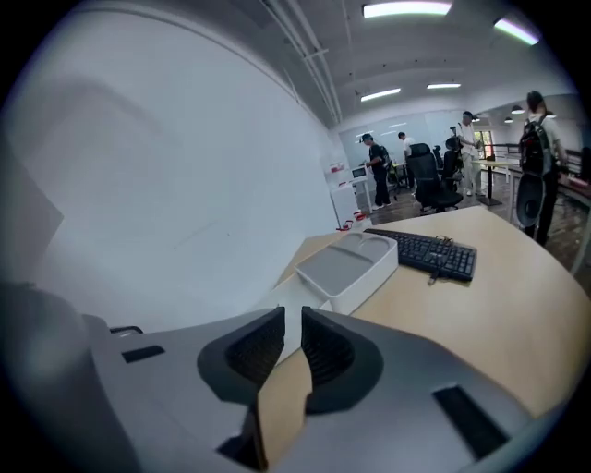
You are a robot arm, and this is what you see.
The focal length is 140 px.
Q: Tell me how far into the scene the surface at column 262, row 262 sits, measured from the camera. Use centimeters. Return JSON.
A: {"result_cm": 49.4}
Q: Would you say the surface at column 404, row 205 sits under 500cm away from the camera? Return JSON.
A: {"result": true}
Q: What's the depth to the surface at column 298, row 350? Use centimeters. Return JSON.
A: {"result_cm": 26.0}
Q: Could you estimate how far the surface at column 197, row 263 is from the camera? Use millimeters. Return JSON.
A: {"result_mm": 292}
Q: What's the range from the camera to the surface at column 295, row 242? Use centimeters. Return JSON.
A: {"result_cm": 72.3}
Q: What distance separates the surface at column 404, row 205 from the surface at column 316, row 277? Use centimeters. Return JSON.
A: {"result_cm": 316.0}
